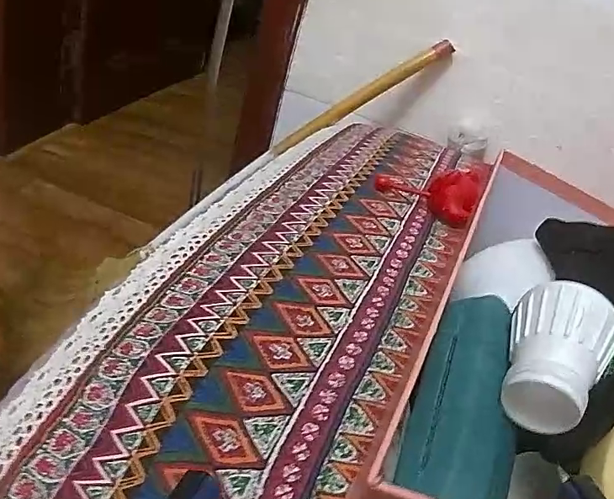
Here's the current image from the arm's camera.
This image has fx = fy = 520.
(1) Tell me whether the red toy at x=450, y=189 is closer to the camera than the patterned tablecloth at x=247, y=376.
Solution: No
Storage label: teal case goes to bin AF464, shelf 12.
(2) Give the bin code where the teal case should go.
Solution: The teal case should go to bin AF464.
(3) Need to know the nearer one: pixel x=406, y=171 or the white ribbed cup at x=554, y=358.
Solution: The white ribbed cup at x=554, y=358
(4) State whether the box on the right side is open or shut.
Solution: Open
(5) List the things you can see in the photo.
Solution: There is a patterned tablecloth with a white lacy edge, a shiny red object, a small clear container, a wooden stick, and a pinkish-red-edged box holding a teal case, a white ribbed item and some dark material.
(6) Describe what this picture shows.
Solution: A table covered with a colorful geometric-patterned cloth stands against a pale wall, with a shiny red object and an open box of assorted items on it.
